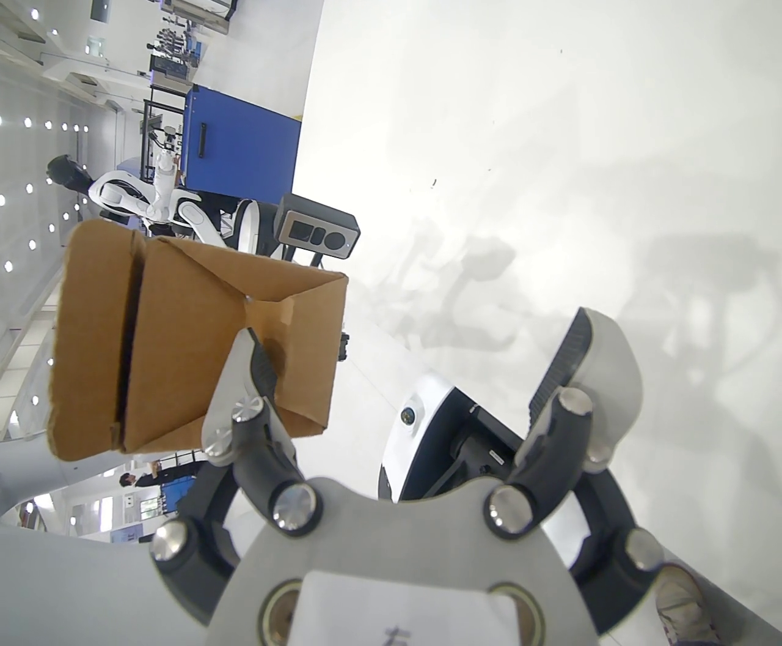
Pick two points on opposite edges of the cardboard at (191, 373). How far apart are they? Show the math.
True span ≈ 8.1 cm
Opposite edges: (181, 449), (210, 246)
Apparent span = √((210 − 181)² + (449 − 246)²) = 205 px
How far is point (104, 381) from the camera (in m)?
0.10
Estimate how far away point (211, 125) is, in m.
1.17
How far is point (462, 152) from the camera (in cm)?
32.4
